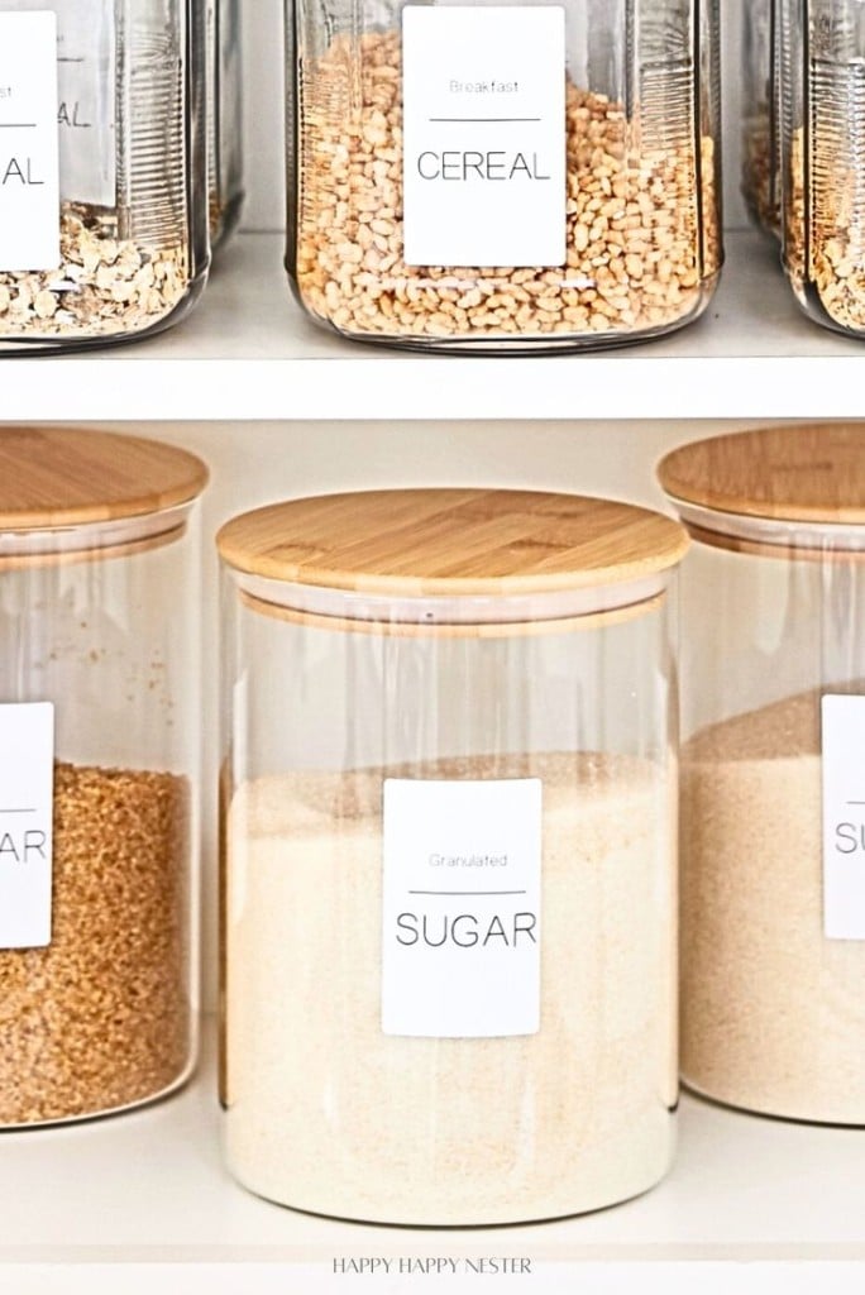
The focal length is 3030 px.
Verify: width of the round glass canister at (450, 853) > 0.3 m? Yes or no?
No.
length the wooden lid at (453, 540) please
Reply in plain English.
It's about 0.142 m long.
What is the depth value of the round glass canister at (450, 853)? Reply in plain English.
Somewhere near 0.884 m.
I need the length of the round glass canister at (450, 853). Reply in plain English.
About 0.219 m, I think.
